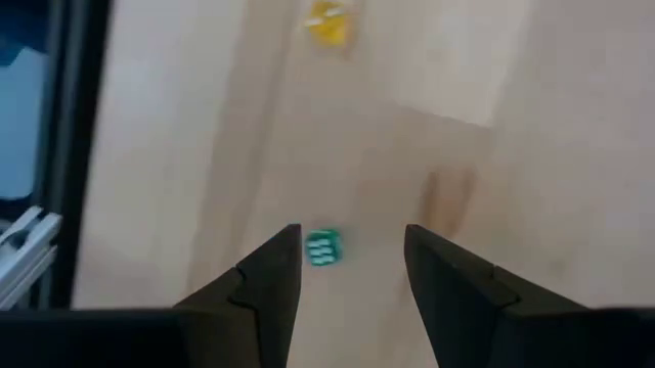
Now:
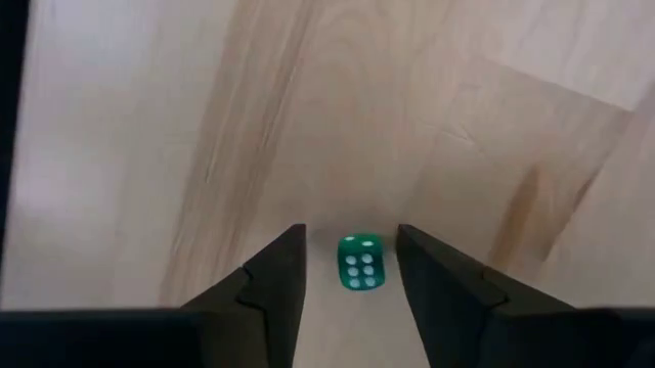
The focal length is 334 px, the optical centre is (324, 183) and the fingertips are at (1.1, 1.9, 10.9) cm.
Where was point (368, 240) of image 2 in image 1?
[325, 230]
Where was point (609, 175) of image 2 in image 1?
[484, 172]
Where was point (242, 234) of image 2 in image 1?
[241, 234]
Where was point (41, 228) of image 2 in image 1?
[106, 248]
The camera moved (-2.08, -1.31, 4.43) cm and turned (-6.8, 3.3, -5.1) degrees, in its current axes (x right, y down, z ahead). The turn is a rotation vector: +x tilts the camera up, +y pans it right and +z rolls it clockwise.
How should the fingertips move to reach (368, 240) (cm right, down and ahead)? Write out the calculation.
In image 1: (325, 230)
Lens distortion: small
With the camera's turn undone = (325, 230) rotated by (6.8, -3.3, 5.1) degrees = (303, 189)
Parallax in x = 303 - 368 = -65 px
Pixels from centre = 303 - 324 = -21 px
Depth = (focal length · move right - pixels from centre · move ahead) / parallax = (334 · (-2.08) - (-21) · 4.43) / (-65) = (-694.72 - (-93.03)) / (-65) = -601.69 / (-65) = 9.3 cm
Right of the camera = (x - centre x) · depth / focal length = (368 - 324) · 9.3 / 334 = 1.2 cm
Down from the camera = (y - centre y) · depth / focal length = (240 - 183) · 9.3 / 334 = 1.6 cm
From the fingertips = (right, down, depth) - fingertips = (1.2, 1.6, 9.3) - (1.1, 1.9, 10.9) = (0.1, -0.3, -1.6) cm
Between the fingers? yes
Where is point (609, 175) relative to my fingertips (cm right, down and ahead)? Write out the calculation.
In image 1: (484, 172)
Lens distortion: small
With the camera's turn undone = (484, 172) rotated by (6.8, -3.3, 5.1) degrees = (464, 146)
Parallax in x = 464 - 609 = -145 px
Pixels from centre = 464 - 324 = 140 px
Depth = (focal length · move right - pixels from centre · move ahead) / parallax = (334 · (-2.08) - 140 · 4.43) / (-145) = (-694.72 - 620.2) / (-145) = -1314.92 / (-145) = 9.1 cm
Right of the camera = (x - centre x) · depth / focal length = (609 - 324) · 9.1 / 334 = 7.8 cm
Down from the camera = (y - centre y) · depth / focal length = (175 - 183) · 9.1 / 334 = -0.2 cm
From the fingertips = (right, down, depth) - fingertips = (7.8, -0.2, 9.1) - (1.1, 1.9, 10.9) = (6.7, -2.1, -1.8) cm
Between the fingers? no
